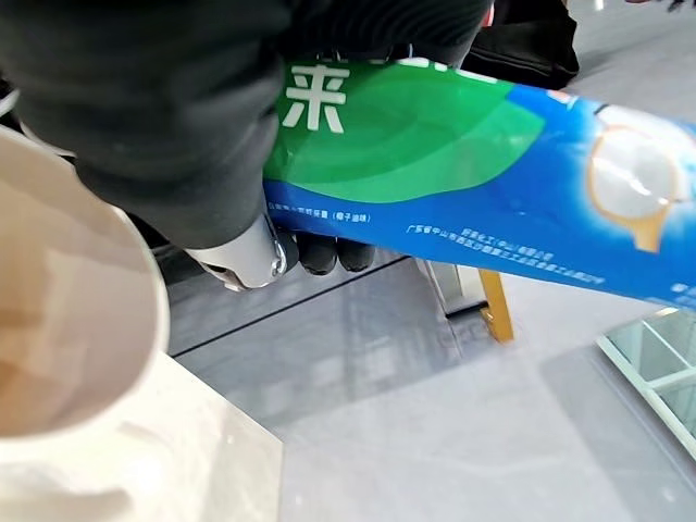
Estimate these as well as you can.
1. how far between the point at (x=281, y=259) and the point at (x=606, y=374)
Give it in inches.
roughly 13.7 inches
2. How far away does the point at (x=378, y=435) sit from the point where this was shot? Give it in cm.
The depth is 33.9 centimeters.
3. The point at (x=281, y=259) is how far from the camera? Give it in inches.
Looks like 4.3 inches.
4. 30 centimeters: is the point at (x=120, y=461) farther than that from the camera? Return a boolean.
false
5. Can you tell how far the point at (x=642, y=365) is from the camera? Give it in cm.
Its depth is about 30.3 centimeters.
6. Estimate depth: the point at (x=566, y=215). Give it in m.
About 0.083 meters from the camera.
